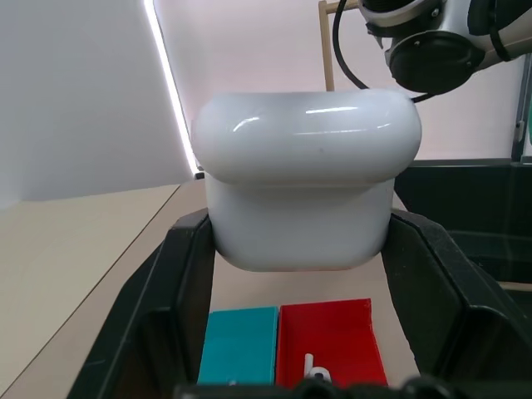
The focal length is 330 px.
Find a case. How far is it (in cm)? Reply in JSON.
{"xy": [306, 179], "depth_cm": 7.4}
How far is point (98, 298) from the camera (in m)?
0.368
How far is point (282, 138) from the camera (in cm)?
7.0
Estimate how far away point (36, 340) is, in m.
0.321
